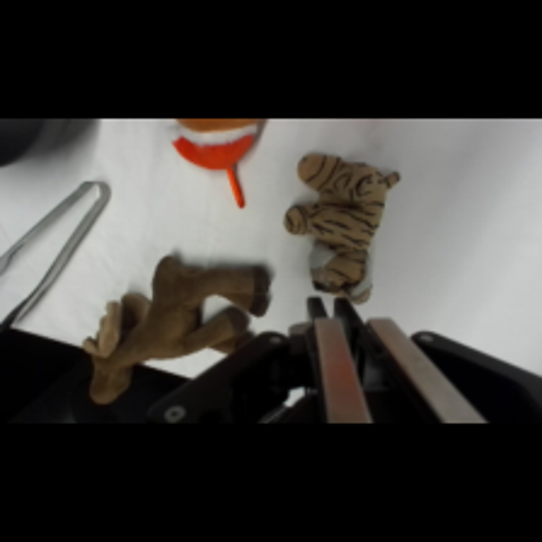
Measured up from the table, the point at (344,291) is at 4 centimeters.
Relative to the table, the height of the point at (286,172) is 0 centimeters.
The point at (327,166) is 2 centimeters above the table.
